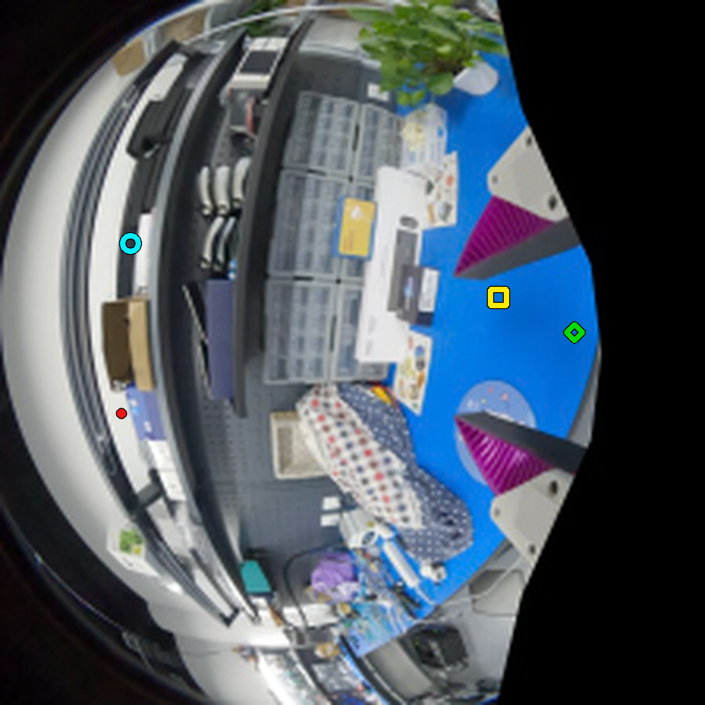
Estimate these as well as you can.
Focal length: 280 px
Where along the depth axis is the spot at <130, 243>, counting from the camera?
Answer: Approx. 571 millimeters
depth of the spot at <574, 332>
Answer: Approx. 314 millimeters
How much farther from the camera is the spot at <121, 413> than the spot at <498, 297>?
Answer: Approx. 216 millimeters
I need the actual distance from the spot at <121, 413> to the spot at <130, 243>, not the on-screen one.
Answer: Approx. 569 millimeters
